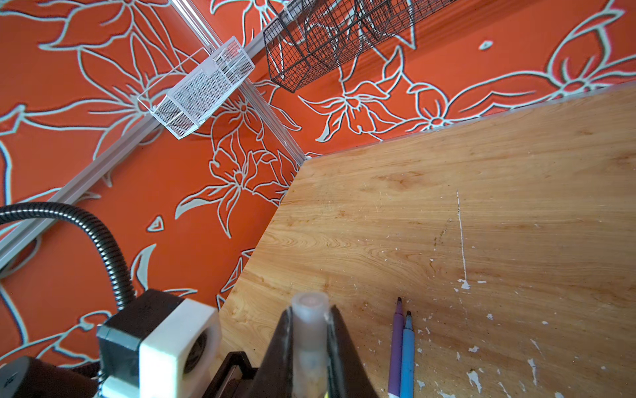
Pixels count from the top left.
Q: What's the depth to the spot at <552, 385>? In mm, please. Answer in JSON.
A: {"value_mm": 228}
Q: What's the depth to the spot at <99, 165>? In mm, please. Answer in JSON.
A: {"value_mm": 480}
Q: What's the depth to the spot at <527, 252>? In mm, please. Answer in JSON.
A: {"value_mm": 305}
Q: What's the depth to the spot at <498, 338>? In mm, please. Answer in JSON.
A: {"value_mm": 271}
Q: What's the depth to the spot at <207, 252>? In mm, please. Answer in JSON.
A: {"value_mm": 652}
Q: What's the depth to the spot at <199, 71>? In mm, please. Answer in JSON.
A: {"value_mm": 507}
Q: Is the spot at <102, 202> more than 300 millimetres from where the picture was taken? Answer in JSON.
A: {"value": true}
